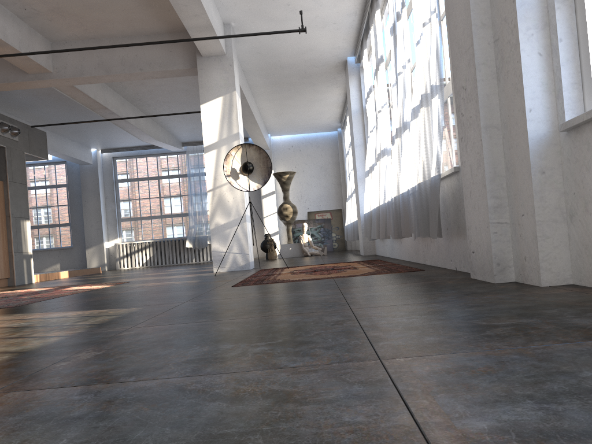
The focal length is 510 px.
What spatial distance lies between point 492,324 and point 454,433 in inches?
41.2

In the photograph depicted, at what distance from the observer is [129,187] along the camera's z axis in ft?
55.9

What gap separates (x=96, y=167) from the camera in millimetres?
16713

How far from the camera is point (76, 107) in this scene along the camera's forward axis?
12.0 metres

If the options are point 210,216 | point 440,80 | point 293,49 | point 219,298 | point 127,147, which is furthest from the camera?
point 127,147

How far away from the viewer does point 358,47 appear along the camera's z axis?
30.7 ft

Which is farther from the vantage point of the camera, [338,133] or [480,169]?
[338,133]

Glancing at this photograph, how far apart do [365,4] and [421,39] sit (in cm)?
356

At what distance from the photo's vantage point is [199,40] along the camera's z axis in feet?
24.9

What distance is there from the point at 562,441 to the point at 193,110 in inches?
520

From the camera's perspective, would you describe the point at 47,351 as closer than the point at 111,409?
No

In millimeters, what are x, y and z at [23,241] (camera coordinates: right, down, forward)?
(-5942, 165, 10334)

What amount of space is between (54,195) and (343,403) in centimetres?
1827

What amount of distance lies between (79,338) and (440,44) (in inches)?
138

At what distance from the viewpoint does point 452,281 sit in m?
3.49

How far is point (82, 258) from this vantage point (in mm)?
17011

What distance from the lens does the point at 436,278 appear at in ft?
12.5

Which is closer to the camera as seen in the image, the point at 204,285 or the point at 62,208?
the point at 204,285

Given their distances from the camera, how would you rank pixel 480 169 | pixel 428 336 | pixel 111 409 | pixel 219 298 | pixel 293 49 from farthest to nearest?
pixel 293 49 → pixel 219 298 → pixel 480 169 → pixel 428 336 → pixel 111 409

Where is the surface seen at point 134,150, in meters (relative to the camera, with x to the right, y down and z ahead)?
(-6.02, -2.71, 16.81)

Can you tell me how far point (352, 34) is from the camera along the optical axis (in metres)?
9.09

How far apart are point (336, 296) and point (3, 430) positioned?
7.26 feet

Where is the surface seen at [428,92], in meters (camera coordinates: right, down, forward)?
(0.99, -1.26, 4.56)
